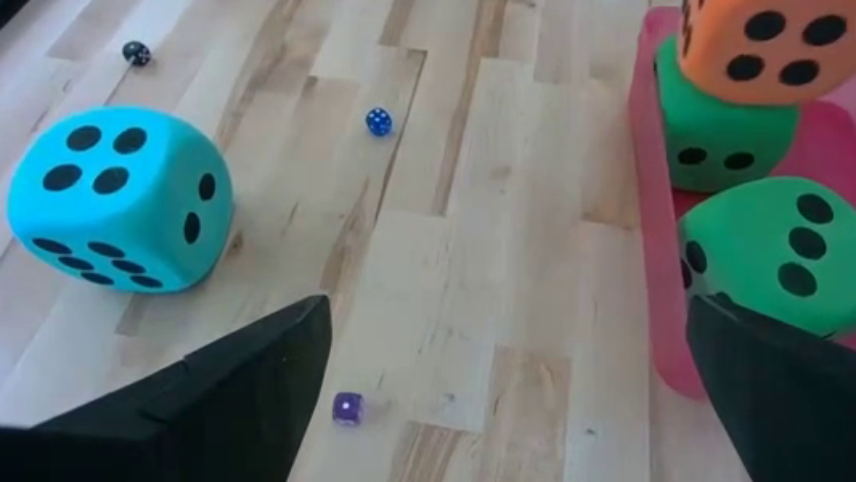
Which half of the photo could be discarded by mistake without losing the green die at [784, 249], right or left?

Left

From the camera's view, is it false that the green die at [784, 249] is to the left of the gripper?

Yes

